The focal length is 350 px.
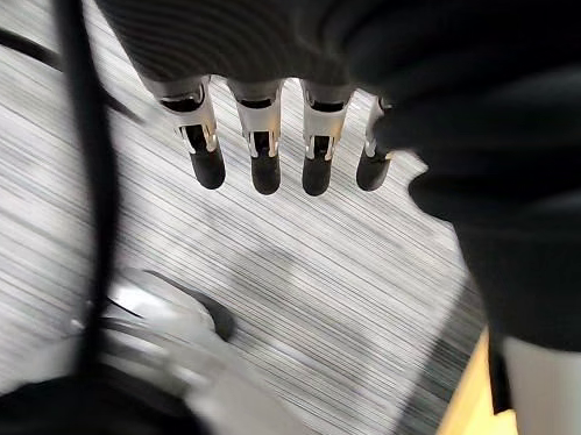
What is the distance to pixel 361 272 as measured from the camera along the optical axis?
0.683m

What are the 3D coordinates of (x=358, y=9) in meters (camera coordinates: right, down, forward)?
(0.011, -0.032, 0.059)

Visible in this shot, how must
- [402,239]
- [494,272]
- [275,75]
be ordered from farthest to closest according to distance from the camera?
[402,239] > [275,75] > [494,272]

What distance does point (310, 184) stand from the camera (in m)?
0.194

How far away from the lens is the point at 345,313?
25.95 inches

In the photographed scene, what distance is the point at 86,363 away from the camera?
0.152m

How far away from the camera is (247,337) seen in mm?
603

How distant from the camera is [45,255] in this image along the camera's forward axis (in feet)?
1.803

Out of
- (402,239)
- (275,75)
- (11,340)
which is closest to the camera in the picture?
(275,75)

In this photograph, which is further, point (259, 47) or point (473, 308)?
point (473, 308)

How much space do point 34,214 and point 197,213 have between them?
251 mm

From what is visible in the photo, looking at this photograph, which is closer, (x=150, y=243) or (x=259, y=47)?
(x=259, y=47)

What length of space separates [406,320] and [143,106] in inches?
25.02

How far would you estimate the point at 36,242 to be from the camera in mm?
550

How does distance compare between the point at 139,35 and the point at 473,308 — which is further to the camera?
the point at 473,308

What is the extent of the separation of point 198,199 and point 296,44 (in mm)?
571

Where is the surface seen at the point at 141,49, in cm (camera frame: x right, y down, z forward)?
(-3.5, -3.9, 8.7)

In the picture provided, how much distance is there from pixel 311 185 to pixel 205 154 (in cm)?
6.1

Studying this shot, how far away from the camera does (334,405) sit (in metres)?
0.621

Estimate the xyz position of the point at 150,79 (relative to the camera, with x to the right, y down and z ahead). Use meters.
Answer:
(-0.038, -0.038, 0.100)

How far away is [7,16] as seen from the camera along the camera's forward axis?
0.609m

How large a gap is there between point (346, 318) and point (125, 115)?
53.9 centimetres

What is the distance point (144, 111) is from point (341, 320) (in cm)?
52.1
